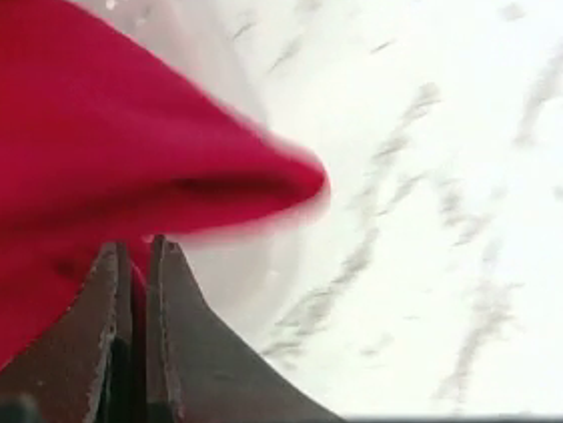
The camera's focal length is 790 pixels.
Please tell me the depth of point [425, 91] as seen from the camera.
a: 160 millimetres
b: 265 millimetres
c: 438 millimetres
c

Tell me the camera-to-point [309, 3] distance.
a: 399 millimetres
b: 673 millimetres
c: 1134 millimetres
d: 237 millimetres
a

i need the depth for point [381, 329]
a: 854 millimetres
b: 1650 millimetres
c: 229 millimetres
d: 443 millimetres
d

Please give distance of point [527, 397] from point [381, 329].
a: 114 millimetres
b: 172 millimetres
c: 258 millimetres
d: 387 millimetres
a

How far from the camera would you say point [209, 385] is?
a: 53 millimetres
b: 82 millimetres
b

